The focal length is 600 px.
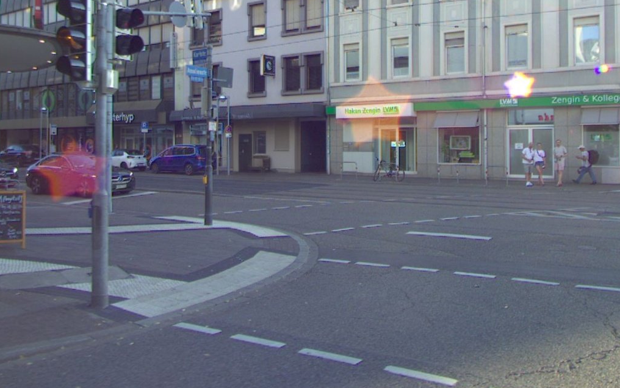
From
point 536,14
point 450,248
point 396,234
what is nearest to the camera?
point 450,248

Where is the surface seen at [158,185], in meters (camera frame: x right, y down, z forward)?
(-5.30, -0.29, 20.68)

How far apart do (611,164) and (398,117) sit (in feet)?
35.7

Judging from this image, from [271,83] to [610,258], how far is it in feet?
95.7

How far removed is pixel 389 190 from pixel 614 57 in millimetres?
13717

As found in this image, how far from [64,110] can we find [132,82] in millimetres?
8903

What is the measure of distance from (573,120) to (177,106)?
2457cm

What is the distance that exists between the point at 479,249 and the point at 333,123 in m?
25.1

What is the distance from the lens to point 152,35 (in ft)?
136

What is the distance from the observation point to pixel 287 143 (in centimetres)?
3565

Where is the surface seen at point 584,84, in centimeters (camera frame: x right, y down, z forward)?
(1186, -466, 2702)

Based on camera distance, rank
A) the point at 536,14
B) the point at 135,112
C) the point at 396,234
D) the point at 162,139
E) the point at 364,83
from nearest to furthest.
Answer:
the point at 396,234 → the point at 536,14 → the point at 364,83 → the point at 135,112 → the point at 162,139

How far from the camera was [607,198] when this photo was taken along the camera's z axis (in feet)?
55.9

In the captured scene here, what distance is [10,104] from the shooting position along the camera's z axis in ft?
177

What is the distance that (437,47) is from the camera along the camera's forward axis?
99.7 feet

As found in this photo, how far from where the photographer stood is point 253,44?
3662 centimetres

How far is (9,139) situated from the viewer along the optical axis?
5441 cm

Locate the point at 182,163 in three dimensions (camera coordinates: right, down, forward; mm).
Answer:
(-7577, -1736, 35188)

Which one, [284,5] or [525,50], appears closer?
[525,50]

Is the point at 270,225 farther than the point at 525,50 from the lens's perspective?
No

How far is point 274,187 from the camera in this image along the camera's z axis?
19951 mm

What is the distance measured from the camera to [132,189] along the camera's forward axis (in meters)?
20.3
